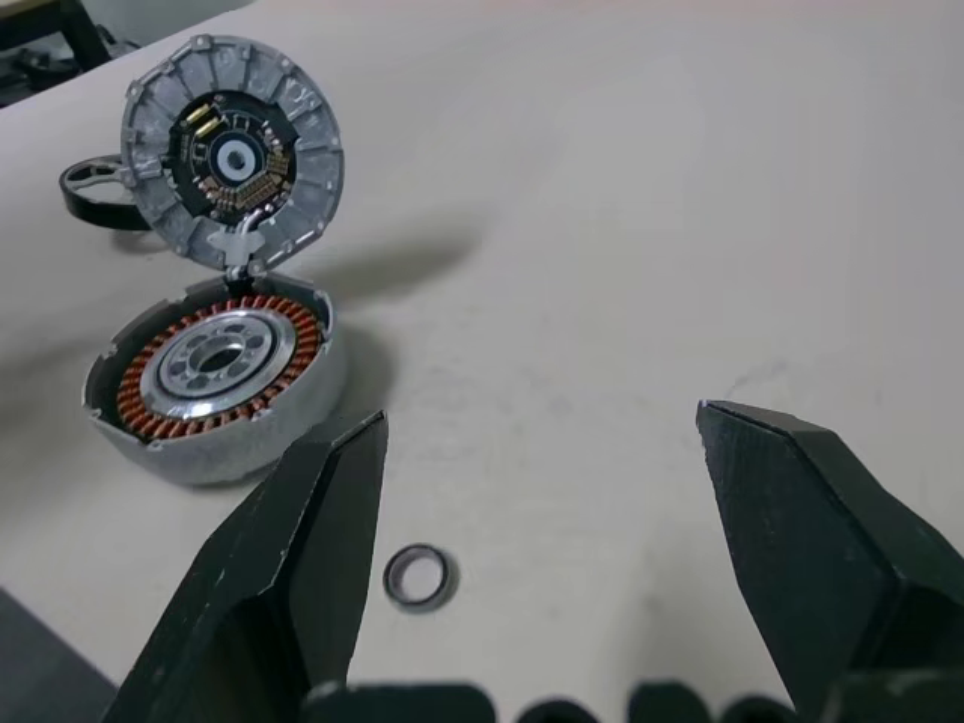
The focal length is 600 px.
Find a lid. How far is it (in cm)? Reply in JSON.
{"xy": [232, 157], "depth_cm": 24.2}
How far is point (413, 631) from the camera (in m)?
0.164
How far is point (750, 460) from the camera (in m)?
0.087
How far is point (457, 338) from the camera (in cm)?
24.5
